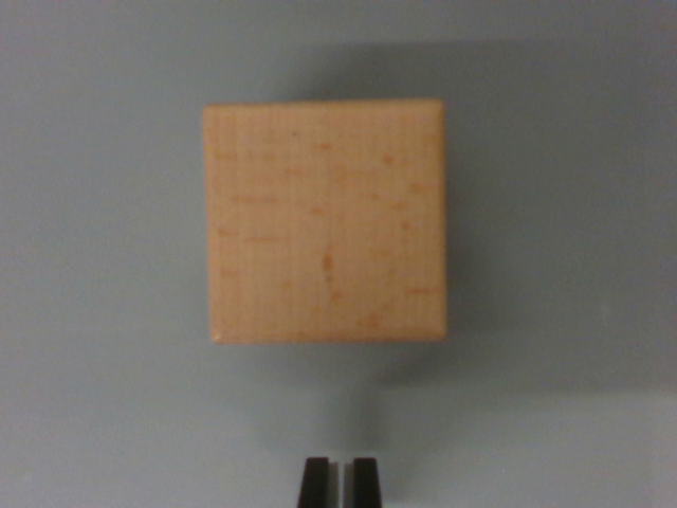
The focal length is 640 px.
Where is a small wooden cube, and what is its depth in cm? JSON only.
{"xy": [325, 191], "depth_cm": 11.8}
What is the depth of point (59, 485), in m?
0.16
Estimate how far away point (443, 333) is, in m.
0.12
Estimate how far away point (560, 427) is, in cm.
16.1
